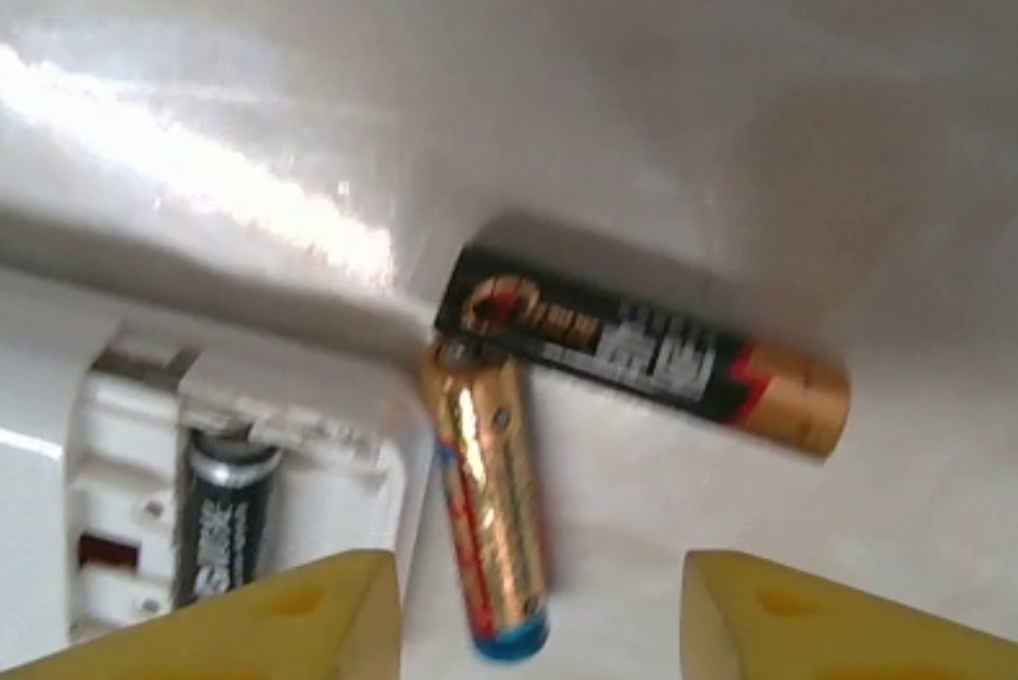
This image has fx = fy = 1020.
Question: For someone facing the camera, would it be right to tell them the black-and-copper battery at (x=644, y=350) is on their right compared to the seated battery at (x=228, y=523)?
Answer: No

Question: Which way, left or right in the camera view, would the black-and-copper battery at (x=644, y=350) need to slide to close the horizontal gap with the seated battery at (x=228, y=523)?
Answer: Left

